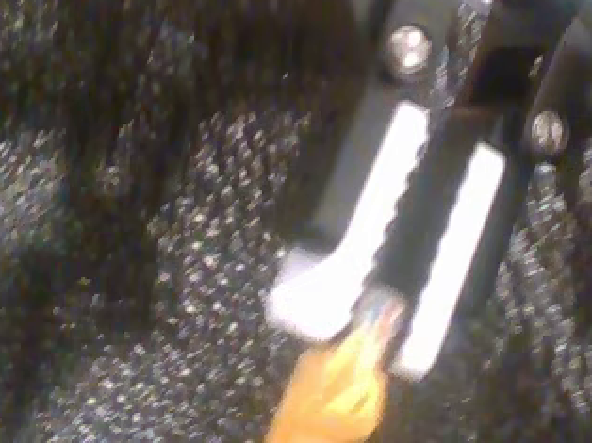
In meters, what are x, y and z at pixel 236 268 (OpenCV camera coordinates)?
(-0.025, 0.020, 0.494)

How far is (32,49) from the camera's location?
0.477 metres

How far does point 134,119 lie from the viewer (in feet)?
1.595

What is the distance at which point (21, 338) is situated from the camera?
0.467 metres

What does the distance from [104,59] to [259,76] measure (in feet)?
0.217

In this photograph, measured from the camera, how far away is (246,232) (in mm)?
496

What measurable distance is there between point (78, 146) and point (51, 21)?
5.2cm

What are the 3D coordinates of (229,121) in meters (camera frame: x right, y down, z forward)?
(-0.029, -0.043, 0.498)

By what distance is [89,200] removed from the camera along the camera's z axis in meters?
0.478

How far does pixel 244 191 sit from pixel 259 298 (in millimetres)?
47

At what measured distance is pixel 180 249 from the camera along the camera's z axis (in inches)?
19.19

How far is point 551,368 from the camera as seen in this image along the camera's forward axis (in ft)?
1.753

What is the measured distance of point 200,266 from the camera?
0.490m

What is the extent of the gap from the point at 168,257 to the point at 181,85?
0.073m

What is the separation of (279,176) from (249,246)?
34 mm

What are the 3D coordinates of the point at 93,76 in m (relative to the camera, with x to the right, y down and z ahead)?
(-0.084, -0.060, 0.483)

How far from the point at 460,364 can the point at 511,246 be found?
0.200 ft

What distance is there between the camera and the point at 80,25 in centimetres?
48.3
